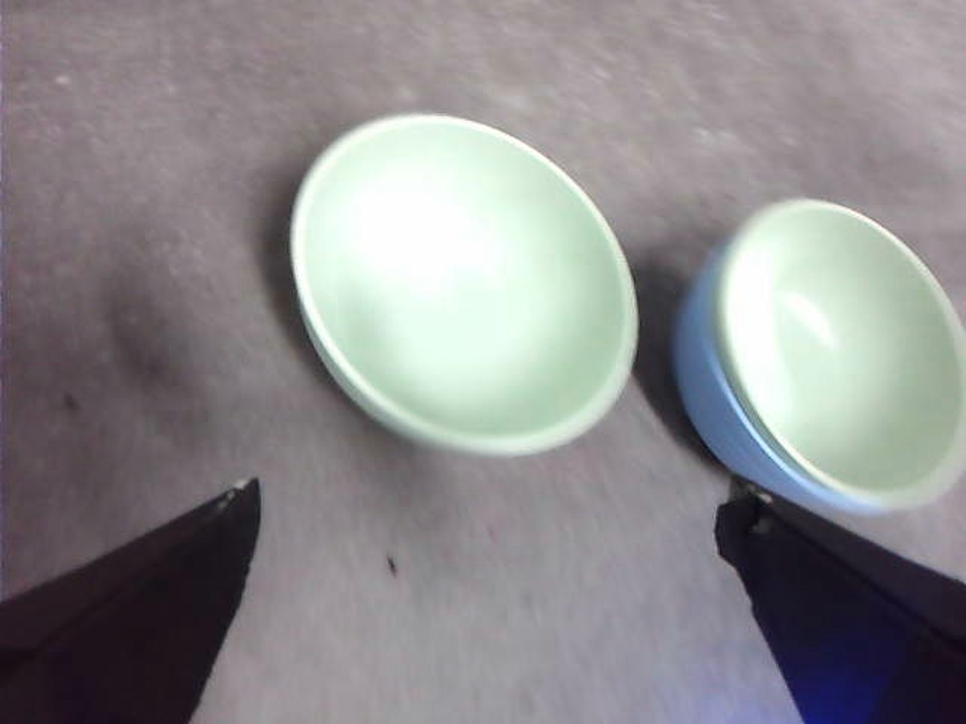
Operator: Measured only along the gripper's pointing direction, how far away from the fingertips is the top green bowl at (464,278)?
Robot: about 19.1 cm
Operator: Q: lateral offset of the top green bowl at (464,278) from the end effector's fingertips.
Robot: 1.4 cm to the left
